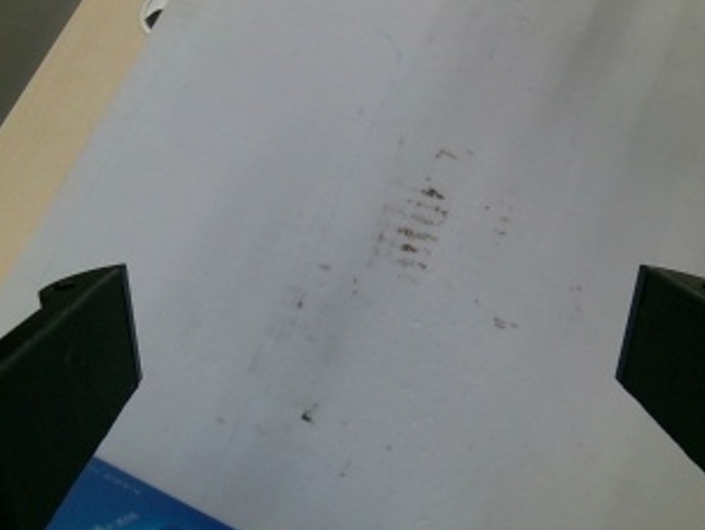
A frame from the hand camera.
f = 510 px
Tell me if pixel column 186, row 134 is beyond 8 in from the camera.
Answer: Yes
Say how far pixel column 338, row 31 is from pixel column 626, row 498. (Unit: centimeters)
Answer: Around 39.1 cm
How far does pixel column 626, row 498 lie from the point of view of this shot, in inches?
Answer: Around 12.6 in
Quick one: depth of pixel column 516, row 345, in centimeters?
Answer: Around 34.5 cm
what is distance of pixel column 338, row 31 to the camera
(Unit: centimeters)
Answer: Around 41.0 cm
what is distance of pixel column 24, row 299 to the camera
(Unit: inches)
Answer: Around 13.9 in
